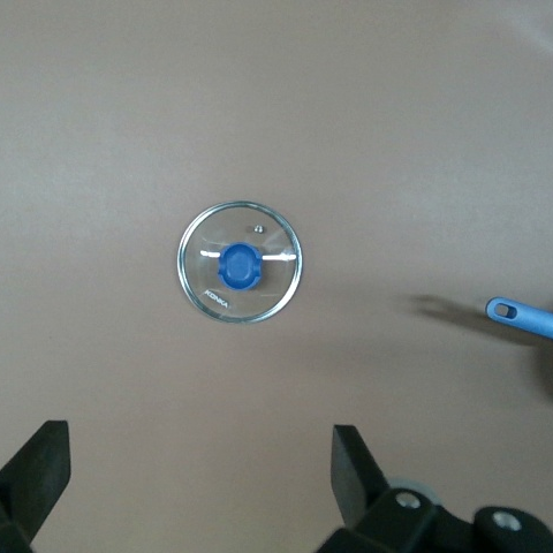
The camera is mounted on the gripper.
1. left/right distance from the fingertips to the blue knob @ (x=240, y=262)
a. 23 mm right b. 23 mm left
a
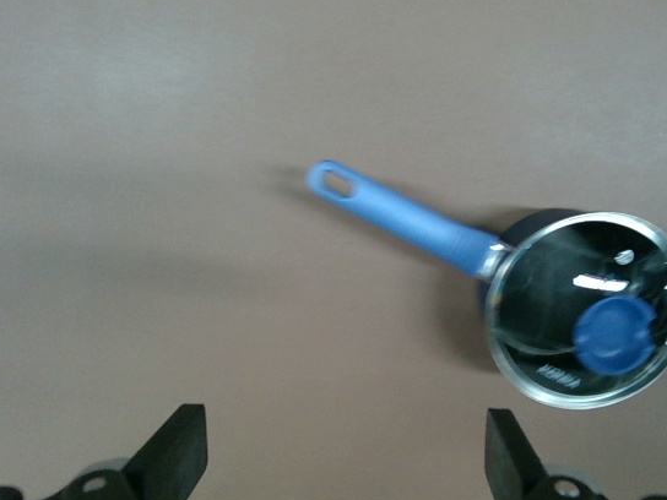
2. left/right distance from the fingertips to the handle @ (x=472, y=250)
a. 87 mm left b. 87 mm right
b
